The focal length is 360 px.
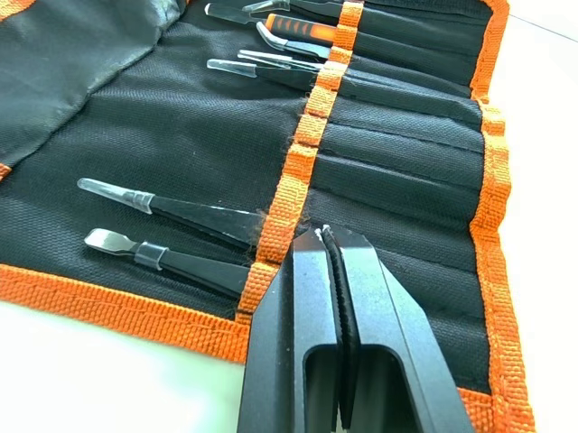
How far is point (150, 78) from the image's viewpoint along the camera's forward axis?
14.5cm

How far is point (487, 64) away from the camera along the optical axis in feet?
0.521

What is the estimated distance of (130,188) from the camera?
0.371ft

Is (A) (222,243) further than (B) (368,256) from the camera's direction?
Yes

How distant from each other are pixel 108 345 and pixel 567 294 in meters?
0.127

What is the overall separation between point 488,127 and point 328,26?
0.282 ft

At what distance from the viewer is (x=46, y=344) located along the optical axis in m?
0.087

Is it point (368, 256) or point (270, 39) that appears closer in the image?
point (368, 256)

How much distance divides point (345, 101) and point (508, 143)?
6.1 cm

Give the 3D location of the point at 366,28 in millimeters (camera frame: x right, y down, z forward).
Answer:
(37, -87, 165)

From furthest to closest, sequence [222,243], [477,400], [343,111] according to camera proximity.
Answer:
[343,111] > [222,243] > [477,400]

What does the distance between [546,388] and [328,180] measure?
0.080 meters

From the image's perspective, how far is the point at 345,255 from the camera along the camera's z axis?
0.250ft

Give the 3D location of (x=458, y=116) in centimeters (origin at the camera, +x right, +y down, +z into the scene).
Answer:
(6.5, -3.7, 13.5)

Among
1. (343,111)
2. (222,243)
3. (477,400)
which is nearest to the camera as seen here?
(477,400)

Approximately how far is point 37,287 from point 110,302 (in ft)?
0.073

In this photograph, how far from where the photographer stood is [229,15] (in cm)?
17.1

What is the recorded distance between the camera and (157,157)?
119 millimetres

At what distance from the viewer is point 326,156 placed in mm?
121

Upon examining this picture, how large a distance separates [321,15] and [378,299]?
6.09 inches

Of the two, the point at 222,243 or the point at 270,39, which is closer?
the point at 222,243

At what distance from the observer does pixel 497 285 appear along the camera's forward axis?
100mm

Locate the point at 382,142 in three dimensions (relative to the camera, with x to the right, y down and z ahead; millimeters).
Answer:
(33, -25, 125)
